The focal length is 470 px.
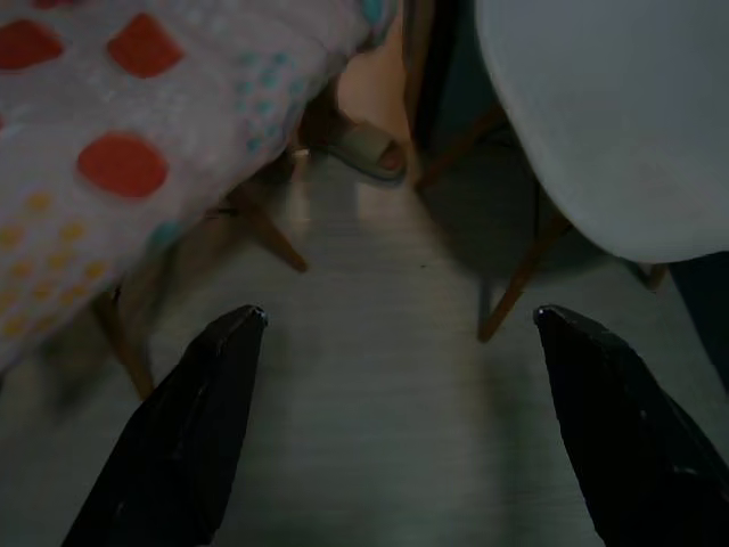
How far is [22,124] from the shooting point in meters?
0.341

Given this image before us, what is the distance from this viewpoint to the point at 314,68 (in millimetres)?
453

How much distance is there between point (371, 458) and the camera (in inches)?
30.22

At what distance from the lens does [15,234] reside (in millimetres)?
320

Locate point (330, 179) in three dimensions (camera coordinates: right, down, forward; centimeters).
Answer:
(-7.9, -19.3, 96.5)

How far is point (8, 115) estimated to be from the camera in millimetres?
341

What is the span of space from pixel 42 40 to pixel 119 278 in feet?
0.688

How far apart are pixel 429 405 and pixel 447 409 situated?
30 millimetres

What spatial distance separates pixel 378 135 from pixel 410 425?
573mm

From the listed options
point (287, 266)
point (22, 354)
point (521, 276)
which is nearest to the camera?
point (22, 354)

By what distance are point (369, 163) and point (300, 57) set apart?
0.515 metres

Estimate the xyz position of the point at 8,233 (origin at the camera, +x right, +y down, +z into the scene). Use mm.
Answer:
(-250, -27, 318)

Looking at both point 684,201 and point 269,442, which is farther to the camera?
point 269,442

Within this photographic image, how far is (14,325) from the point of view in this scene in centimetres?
32.5

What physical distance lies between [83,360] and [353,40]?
2.291 feet

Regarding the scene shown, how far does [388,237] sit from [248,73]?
52.2 centimetres

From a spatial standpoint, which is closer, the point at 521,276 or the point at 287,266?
the point at 521,276

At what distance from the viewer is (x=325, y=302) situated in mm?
844

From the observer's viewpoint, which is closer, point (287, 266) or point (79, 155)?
point (79, 155)

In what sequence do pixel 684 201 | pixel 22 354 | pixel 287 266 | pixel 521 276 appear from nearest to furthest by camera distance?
pixel 22 354
pixel 684 201
pixel 521 276
pixel 287 266

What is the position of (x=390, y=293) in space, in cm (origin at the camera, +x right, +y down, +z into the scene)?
(4.0, 4.0, 85.6)

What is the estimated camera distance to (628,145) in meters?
0.512

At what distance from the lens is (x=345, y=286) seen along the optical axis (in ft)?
2.814
